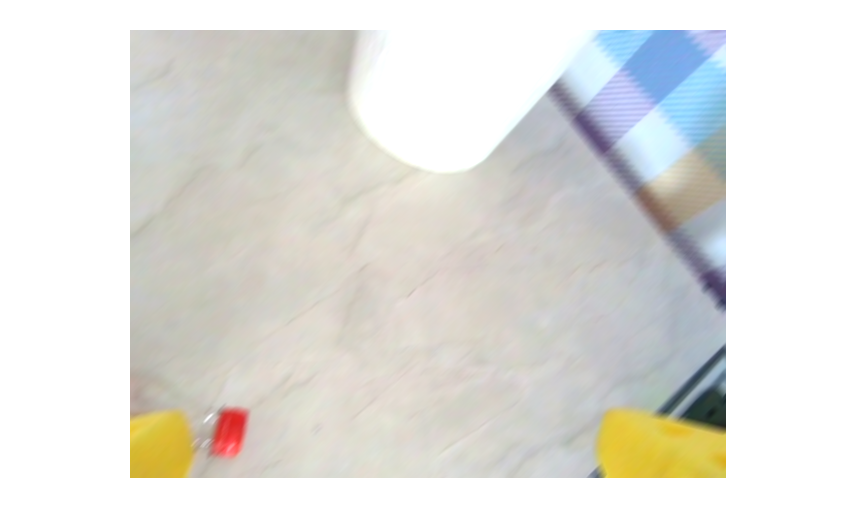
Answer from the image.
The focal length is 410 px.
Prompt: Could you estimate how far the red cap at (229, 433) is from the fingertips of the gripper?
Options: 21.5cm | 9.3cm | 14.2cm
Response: 21.5cm

